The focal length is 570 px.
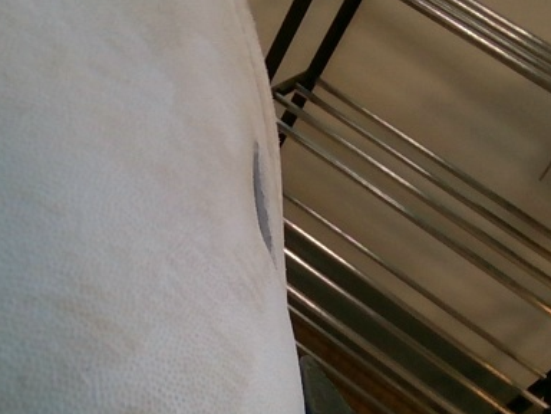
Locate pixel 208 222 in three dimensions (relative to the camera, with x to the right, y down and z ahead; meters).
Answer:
(-0.008, 0.002, 0.070)

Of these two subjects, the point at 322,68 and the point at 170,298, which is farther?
the point at 322,68

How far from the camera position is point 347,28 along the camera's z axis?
642mm

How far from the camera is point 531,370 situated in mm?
652

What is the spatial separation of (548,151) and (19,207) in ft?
2.02

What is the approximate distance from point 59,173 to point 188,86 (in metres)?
0.03

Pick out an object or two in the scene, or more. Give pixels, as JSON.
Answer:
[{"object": "shoe rack", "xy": [452, 256]}]

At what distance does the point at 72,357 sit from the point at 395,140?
2.041 ft

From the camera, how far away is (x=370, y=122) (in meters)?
0.66

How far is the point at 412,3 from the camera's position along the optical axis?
49.9 cm

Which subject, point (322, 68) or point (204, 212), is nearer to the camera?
point (204, 212)

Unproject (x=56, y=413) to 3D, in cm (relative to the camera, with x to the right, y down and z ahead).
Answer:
(-2.1, 2.0, 5.3)

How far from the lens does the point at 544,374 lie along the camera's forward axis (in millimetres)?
654

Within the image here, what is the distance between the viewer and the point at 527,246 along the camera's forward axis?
61.7cm

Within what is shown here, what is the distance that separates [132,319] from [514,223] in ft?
2.04

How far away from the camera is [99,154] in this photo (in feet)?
0.21

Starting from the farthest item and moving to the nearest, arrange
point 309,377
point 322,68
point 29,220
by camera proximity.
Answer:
point 322,68 → point 309,377 → point 29,220

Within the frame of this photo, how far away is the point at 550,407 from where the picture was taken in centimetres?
59.5
